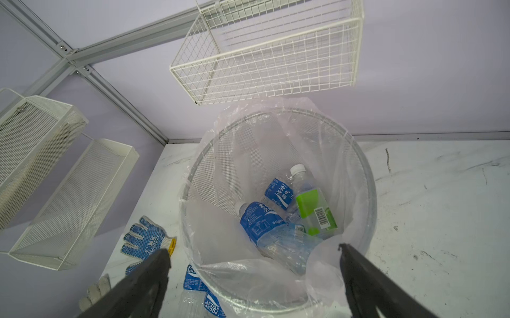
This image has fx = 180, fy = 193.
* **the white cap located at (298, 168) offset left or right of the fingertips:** 10.2 centimetres right.
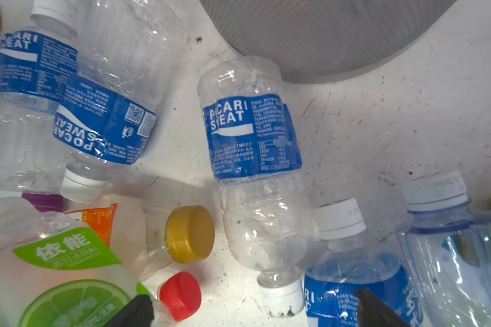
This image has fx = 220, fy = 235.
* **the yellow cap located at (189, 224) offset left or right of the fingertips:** 4.2 centimetres left.
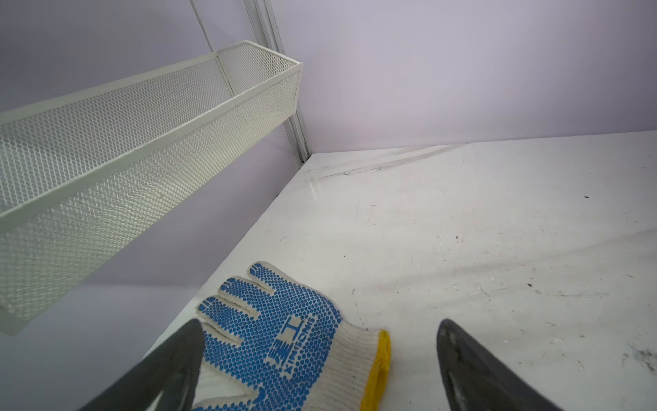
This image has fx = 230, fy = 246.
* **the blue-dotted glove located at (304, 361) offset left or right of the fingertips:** 1.4 centimetres left.
